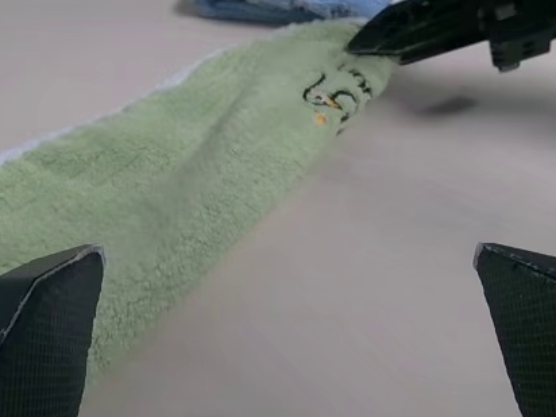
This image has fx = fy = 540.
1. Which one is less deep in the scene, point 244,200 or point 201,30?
Point 244,200
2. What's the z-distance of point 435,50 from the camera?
28.5 centimetres
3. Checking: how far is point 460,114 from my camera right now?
30.4 centimetres
